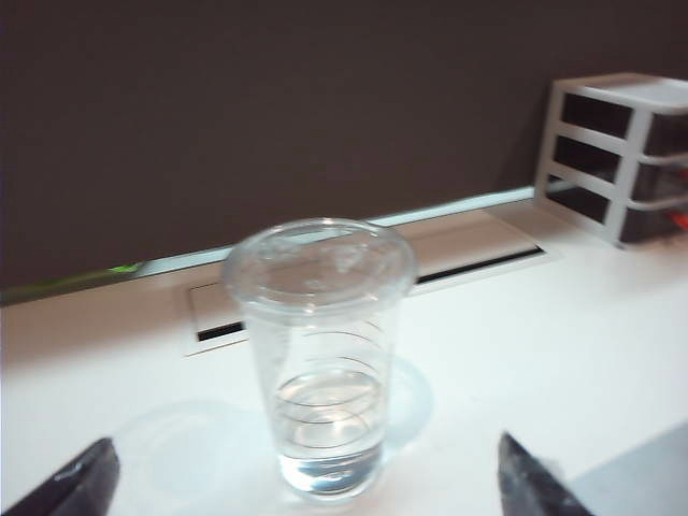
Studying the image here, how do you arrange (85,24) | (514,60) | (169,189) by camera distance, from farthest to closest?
1. (514,60)
2. (169,189)
3. (85,24)

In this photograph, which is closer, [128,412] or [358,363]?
[358,363]

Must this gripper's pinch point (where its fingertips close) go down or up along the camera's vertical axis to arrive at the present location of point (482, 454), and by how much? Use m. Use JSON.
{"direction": "down", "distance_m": 0.084}

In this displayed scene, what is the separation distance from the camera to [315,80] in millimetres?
476

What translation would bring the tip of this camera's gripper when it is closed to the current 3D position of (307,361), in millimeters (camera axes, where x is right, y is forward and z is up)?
(-11, 127, -9)

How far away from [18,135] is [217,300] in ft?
0.705

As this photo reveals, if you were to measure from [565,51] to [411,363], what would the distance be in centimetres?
42.0

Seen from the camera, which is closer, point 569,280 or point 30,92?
point 30,92

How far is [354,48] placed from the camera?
1.556 ft

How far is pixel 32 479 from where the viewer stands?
0.979 feet

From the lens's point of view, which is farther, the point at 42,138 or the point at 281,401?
the point at 42,138

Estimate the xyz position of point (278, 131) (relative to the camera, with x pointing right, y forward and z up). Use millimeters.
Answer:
(-74, 487, 127)

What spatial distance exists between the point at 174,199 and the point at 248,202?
0.073 m

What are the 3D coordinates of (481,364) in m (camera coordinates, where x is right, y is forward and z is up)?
(0.099, 0.378, -0.082)

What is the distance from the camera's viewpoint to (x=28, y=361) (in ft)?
1.308

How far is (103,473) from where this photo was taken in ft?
0.281

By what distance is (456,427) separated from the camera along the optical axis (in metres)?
0.325

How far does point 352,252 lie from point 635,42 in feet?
1.832

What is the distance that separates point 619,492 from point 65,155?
1.563 ft

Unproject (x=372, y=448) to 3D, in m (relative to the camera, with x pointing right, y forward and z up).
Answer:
(0.011, 0.279, -0.108)

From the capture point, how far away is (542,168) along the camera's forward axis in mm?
620

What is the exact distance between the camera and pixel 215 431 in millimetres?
329

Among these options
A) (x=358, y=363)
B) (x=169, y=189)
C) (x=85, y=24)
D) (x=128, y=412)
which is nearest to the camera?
(x=358, y=363)

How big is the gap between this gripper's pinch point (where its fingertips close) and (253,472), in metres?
0.230

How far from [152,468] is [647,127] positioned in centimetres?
51.4

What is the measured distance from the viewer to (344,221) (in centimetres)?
27.0

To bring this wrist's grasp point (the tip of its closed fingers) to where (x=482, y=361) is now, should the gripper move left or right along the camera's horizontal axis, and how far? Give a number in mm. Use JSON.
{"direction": "right", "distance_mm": 110}
